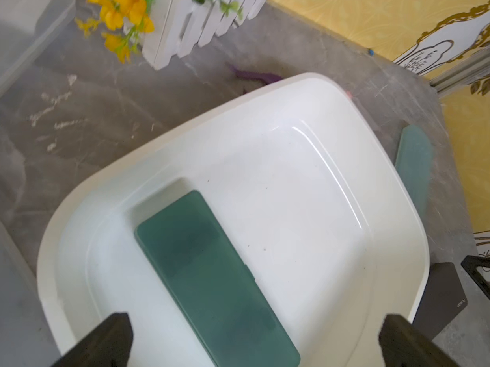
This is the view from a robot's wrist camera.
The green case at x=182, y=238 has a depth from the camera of 0.247 metres.
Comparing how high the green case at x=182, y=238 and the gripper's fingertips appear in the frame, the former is higher.
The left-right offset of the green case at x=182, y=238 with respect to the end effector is 0.064 metres to the left.
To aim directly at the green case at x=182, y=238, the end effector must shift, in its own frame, down.
